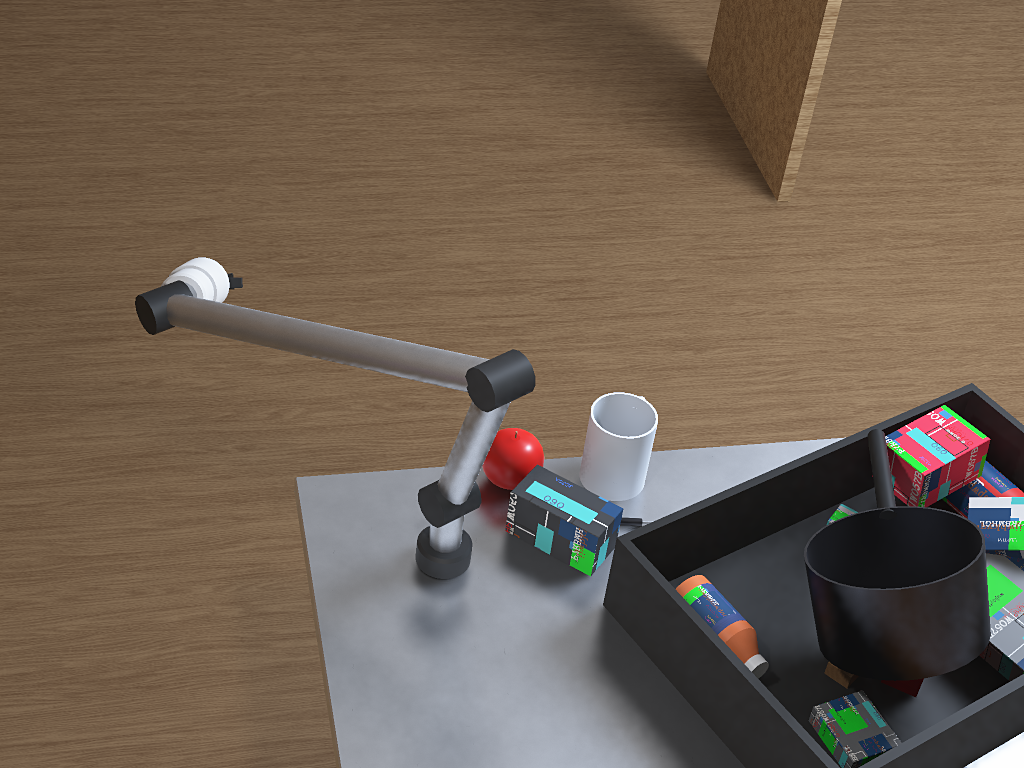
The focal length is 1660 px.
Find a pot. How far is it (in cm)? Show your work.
Pixel: (898, 559)
Endpoints: (805, 560), (984, 548)
Span in the image = sqrt((984 - 805)^2 + (560 - 548)^2) = 179 px
Physical span: about 20.0 cm
Distance = focal length * physical span / span in the image = 1660 * 20.0 / 179 = 185.5 cm
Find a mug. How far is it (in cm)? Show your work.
Pixel: (616, 455)
Endpoints: (606, 499), (629, 394)
Span in the image = sqrt((629 - 606)^2 + (499 - 394)^2) = 107 px
Physical span: about 14.0 cm
Distance = focal length * physical span / span in the image = 1660 * 14.0 / 107 = 217.2 cm
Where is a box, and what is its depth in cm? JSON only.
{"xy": [853, 729], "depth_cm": 187.9}
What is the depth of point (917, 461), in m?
2.074
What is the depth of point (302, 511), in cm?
208.9
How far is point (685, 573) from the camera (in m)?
2.069
